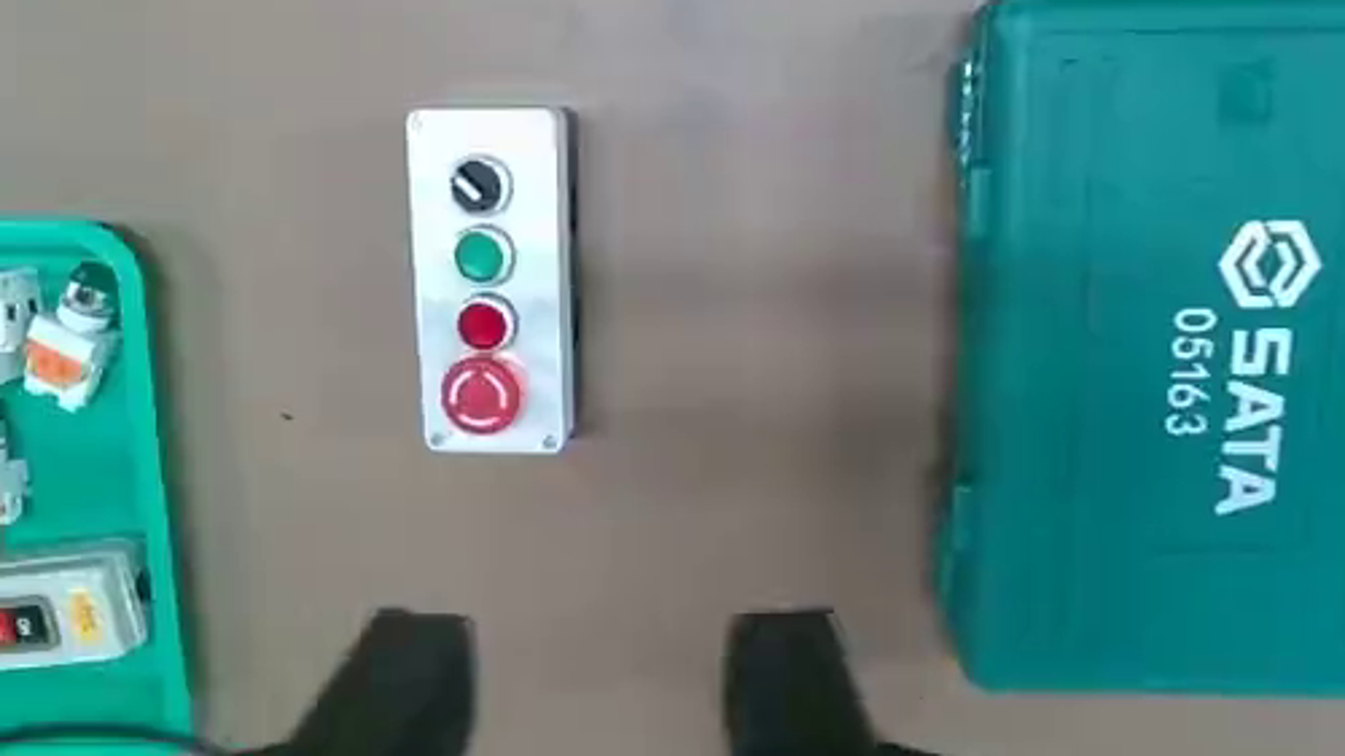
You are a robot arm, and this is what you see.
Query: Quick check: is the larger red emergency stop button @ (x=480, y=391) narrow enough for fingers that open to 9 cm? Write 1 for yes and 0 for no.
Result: 1
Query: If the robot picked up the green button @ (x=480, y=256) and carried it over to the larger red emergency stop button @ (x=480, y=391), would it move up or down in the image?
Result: Down
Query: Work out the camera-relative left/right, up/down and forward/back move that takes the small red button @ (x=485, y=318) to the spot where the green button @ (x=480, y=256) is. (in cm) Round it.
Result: 0 cm to the left, 3 cm up and 1 cm back
